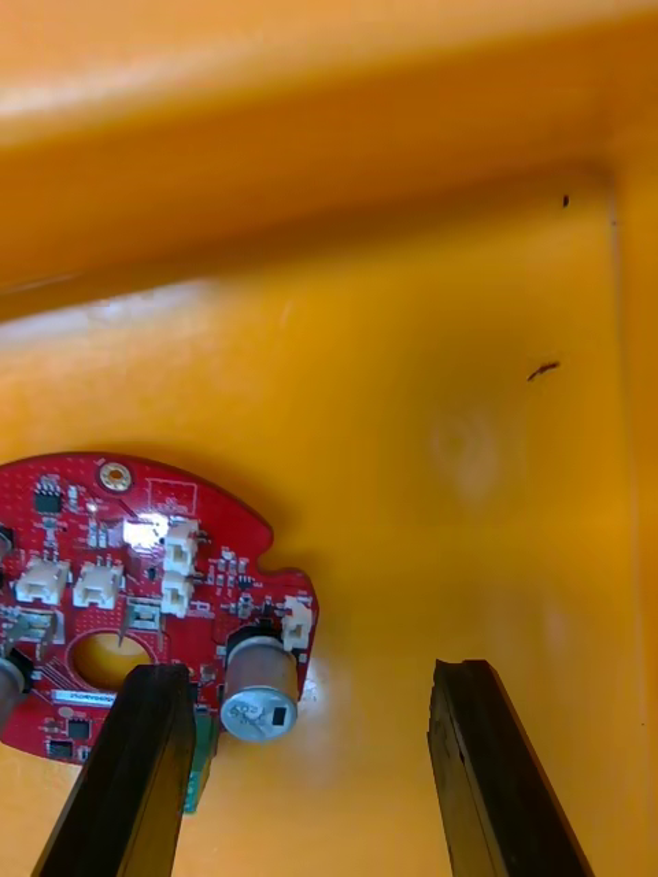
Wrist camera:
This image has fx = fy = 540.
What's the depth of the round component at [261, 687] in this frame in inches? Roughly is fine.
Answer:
4
